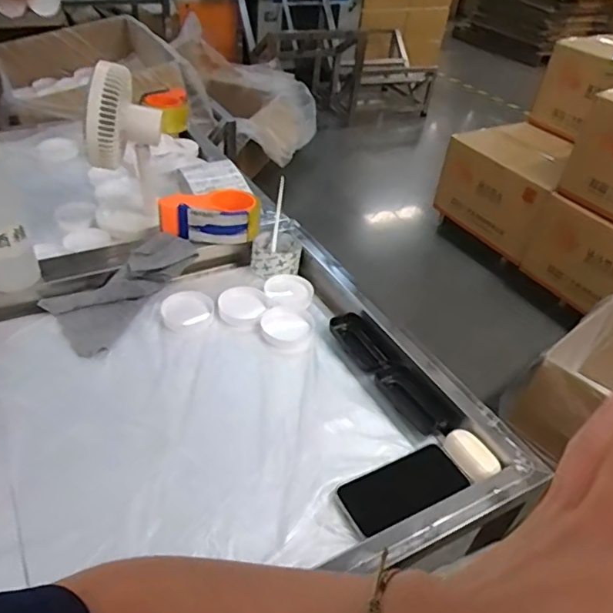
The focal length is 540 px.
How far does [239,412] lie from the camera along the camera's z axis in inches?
26.49

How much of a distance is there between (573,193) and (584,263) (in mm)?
249

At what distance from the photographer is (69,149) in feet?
4.146

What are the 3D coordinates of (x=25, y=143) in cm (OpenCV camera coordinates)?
(-64.1, -37.1, 121.6)

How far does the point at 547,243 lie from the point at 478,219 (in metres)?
0.369

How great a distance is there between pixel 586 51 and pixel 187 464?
93.22 inches

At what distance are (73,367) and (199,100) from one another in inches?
41.81

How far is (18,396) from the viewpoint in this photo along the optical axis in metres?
0.658

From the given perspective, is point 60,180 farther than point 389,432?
Yes

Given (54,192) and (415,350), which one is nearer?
(415,350)

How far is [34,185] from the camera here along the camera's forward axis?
1.058m

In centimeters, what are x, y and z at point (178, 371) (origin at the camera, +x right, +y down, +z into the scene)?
(-17.5, 8.9, 72.0)

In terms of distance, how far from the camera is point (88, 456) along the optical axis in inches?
23.96

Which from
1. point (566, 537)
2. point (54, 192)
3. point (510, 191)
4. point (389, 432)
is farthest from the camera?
point (510, 191)

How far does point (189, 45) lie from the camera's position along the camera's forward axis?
2600 mm

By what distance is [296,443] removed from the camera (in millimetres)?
635

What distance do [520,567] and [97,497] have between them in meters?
0.477

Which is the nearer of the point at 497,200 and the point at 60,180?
the point at 60,180

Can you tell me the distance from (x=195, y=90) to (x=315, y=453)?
1.258 meters

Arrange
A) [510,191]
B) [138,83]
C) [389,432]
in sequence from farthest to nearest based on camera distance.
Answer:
[510,191]
[138,83]
[389,432]

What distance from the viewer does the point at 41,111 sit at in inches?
54.98

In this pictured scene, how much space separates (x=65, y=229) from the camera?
3.107 feet

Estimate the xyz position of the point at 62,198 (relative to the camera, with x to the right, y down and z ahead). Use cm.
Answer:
(-51.8, -22.9, 112.9)
